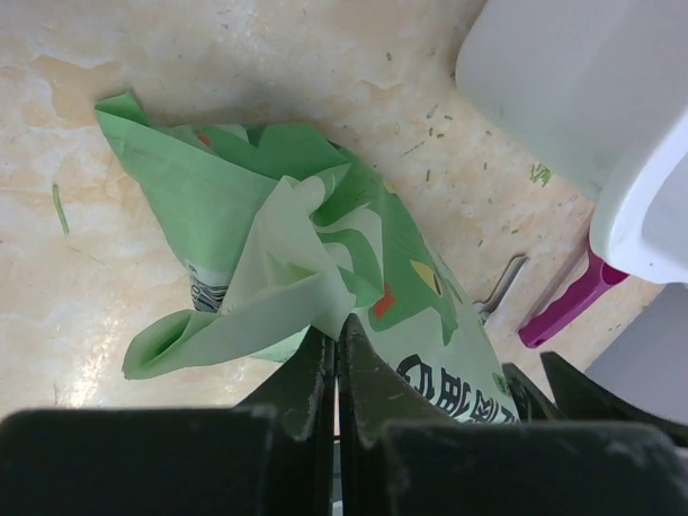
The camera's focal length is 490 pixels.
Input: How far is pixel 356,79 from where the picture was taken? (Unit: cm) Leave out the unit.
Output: 26.1
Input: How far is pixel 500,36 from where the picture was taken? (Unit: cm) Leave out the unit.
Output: 24.4
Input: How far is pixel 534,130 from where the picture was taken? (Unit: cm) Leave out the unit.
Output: 22.8
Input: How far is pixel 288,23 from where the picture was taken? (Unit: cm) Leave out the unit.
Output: 22.5
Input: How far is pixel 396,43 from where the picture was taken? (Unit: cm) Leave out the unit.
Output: 25.9
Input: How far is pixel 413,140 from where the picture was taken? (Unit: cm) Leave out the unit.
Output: 30.6
